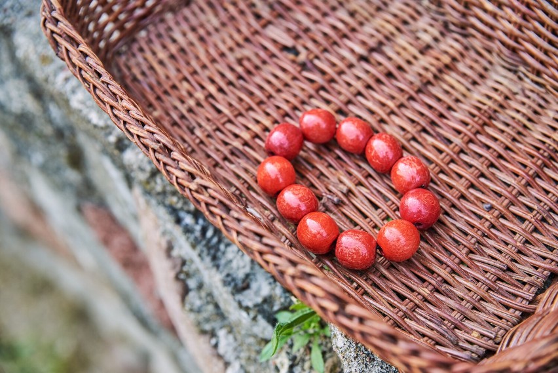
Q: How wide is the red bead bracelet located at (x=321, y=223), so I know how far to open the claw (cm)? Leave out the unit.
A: 7.4
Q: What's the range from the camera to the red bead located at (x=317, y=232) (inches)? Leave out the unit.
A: 9.9
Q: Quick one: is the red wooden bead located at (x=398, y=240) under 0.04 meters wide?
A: Yes
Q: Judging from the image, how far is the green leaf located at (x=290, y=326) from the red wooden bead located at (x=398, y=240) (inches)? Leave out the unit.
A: 2.6
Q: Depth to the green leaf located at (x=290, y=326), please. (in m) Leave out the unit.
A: 0.282
